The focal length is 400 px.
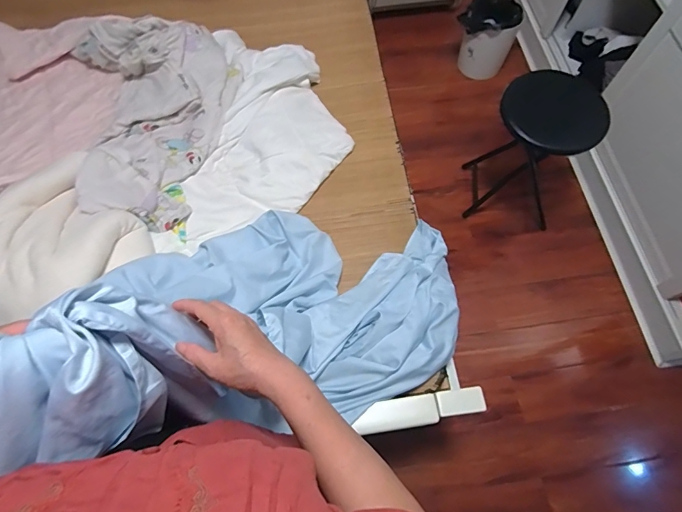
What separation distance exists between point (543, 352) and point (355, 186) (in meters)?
0.819

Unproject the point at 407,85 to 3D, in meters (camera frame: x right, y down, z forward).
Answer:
(0.286, -0.739, 1.739)

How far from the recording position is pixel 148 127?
1.119 m

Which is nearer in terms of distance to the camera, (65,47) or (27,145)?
(27,145)

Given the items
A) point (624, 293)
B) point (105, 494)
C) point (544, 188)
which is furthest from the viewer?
point (544, 188)

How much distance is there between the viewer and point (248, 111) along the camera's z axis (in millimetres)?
1137

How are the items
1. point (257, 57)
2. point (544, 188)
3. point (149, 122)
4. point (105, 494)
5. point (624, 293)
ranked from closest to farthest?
point (105, 494), point (149, 122), point (257, 57), point (624, 293), point (544, 188)

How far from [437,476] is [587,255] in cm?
93.3

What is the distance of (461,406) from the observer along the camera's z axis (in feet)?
2.701

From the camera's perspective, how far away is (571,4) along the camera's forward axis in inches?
65.13

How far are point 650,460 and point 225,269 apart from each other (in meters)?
1.402

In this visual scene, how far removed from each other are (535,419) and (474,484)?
0.882ft

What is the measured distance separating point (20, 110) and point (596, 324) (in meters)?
1.897

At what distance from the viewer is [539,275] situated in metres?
1.410

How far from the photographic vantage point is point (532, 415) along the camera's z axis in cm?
124.0

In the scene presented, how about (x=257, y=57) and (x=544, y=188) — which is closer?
(x=257, y=57)

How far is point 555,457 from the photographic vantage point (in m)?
1.197

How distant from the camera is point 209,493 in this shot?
272 millimetres

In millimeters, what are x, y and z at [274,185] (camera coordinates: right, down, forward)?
(-179, -189, 1077)

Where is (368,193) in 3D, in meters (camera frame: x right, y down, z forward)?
(0.075, -0.170, 1.086)

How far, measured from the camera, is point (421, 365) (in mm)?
845

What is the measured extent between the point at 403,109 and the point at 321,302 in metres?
1.075

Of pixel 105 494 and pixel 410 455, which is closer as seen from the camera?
pixel 105 494
